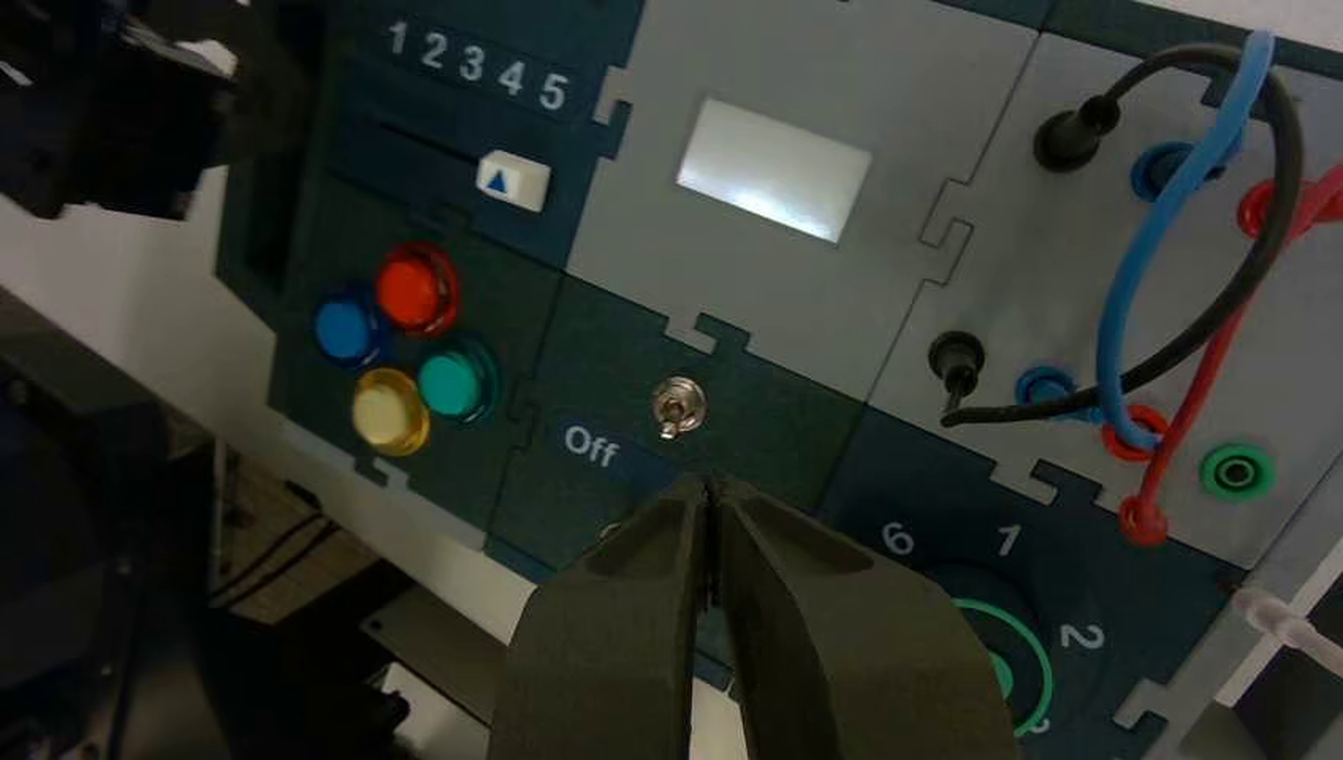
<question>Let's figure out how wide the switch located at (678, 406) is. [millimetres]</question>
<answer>about 18 mm</answer>
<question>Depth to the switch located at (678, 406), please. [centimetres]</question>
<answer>about 20.6 cm</answer>
